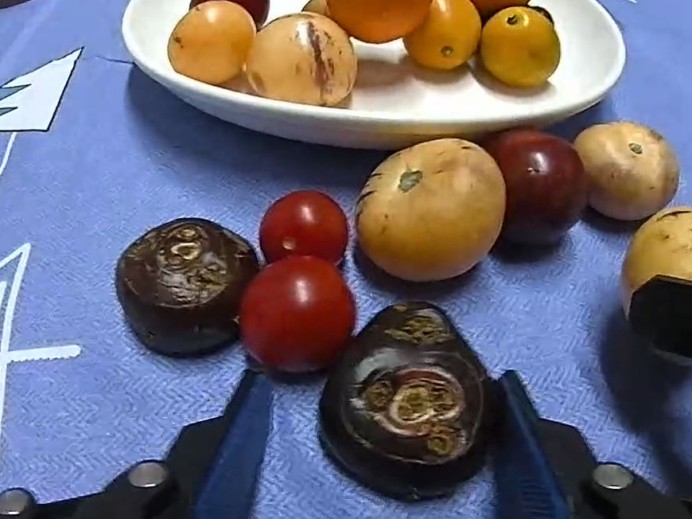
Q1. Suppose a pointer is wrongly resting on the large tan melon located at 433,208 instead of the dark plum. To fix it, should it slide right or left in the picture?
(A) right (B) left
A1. A

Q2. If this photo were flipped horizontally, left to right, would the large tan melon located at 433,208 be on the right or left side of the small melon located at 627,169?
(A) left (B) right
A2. B

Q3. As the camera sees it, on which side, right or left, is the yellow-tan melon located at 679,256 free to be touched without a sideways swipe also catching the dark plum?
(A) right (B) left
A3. A

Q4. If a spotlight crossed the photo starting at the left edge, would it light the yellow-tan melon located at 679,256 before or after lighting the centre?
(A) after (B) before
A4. A

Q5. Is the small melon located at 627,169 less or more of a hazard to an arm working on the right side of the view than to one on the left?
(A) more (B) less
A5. A

